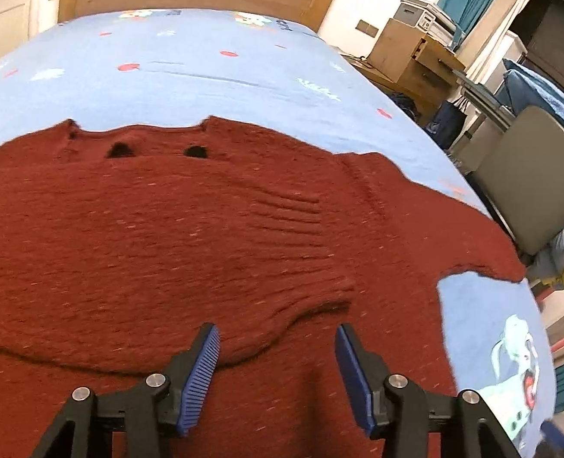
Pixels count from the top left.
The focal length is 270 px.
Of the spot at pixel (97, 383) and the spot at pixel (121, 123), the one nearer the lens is the spot at pixel (97, 383).
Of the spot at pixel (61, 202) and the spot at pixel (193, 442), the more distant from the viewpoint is the spot at pixel (61, 202).
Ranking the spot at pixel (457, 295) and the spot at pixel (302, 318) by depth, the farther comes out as the spot at pixel (457, 295).
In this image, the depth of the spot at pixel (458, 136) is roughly 131.2 cm.
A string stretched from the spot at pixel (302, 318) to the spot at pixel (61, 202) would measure 18.3 cm.
